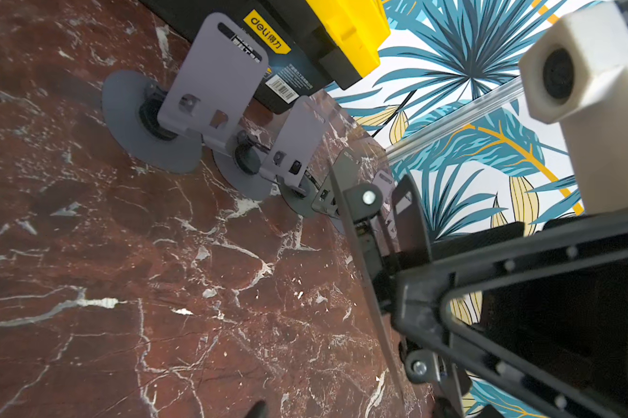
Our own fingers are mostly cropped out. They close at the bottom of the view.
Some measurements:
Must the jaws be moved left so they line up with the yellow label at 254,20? Yes.
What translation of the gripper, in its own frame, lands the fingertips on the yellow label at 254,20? 96 mm left / 119 mm up / 314 mm forward.
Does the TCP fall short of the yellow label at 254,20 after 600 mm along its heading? No.
